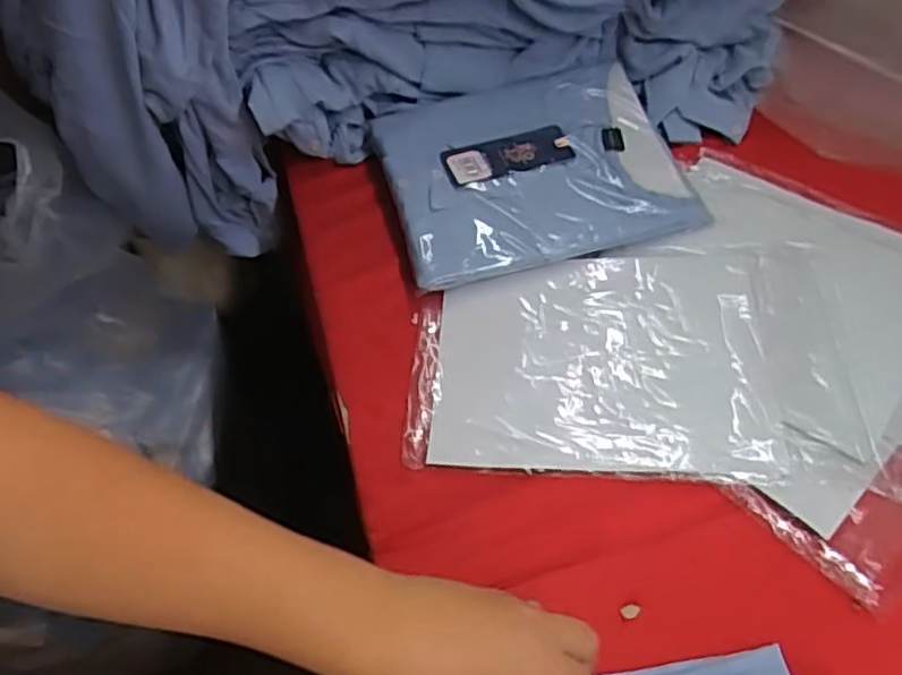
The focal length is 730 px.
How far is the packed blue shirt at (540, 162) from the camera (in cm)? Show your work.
Edge pixels: (395, 205), (664, 141)
Real size ≈ 26.1 cm
Apparent size = √((664 - 395)² + (205 - 141)²) = 277 px
Distance = focal length × real size / apparent size = 730 × 26.1 / 277 = 68.8 cm
